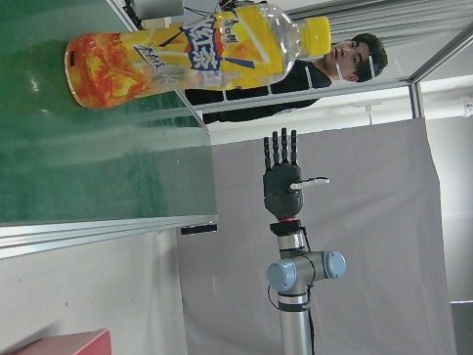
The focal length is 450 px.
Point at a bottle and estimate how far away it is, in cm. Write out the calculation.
Location: (247, 46)
Endpoints: (193, 23), (204, 88)
Apparent span = sqrt((204 - 193)^2 + (88 - 23)^2) = 66 px
Real span: about 5.6 cm
Depth = focal length * real span / apparent span = 450 * 5.6 / 66 = 38.2 cm
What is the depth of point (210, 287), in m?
1.686
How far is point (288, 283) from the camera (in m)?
1.130
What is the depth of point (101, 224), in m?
0.421
